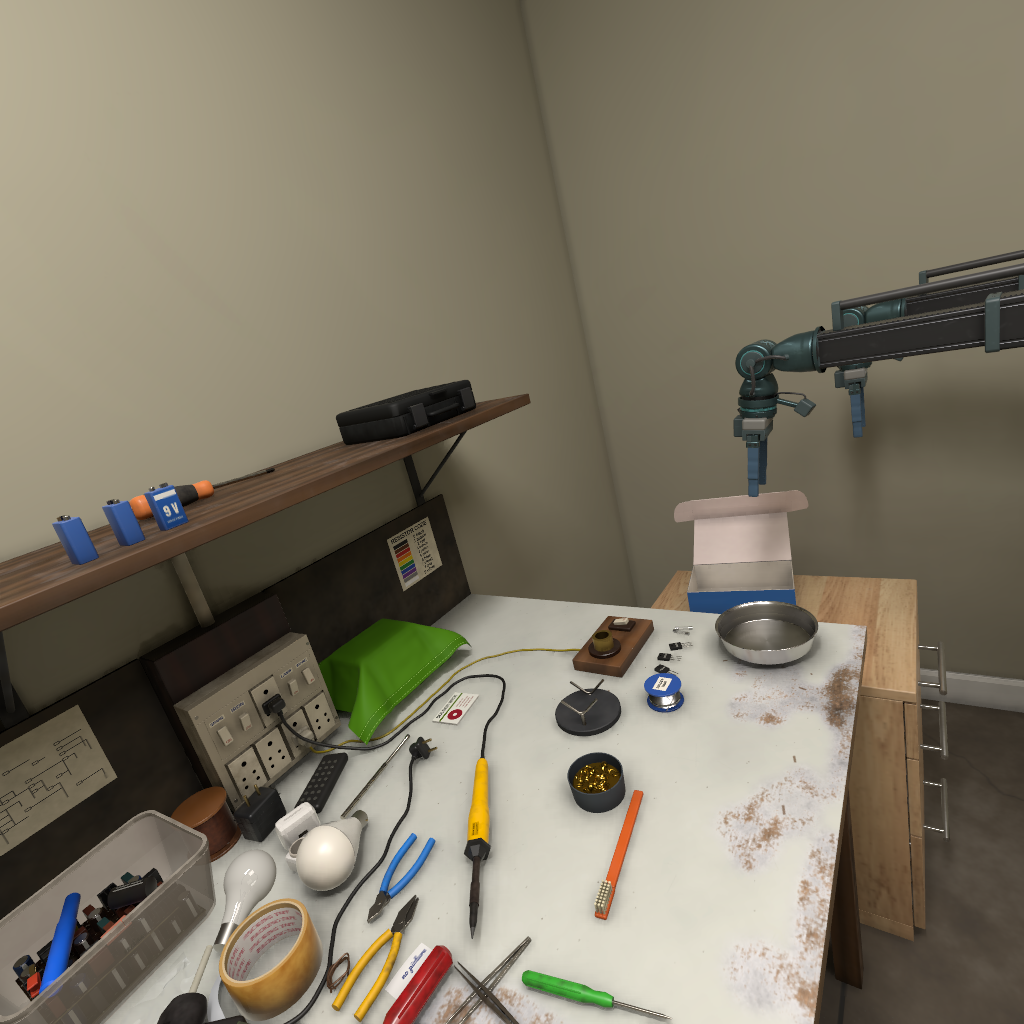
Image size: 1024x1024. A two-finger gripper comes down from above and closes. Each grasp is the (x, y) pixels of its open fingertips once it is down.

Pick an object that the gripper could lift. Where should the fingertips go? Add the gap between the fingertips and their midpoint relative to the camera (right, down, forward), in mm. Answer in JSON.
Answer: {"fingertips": [[398, 759], [443, 752]], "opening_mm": 71, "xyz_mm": [-136, 365, 848]}

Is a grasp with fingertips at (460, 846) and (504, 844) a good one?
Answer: Yes

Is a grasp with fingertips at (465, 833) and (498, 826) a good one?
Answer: Yes

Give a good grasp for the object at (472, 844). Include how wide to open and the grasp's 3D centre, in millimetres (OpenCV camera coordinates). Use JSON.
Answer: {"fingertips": [[463, 836], [499, 830]], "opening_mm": 45, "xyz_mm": [-37, 391, 687]}

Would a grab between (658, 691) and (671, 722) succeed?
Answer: No

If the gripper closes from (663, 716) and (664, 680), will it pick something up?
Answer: Yes

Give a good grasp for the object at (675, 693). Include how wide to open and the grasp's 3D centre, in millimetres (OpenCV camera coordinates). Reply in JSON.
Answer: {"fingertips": [[640, 700], [690, 694]], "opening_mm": 73, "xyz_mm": [228, 276, 841]}

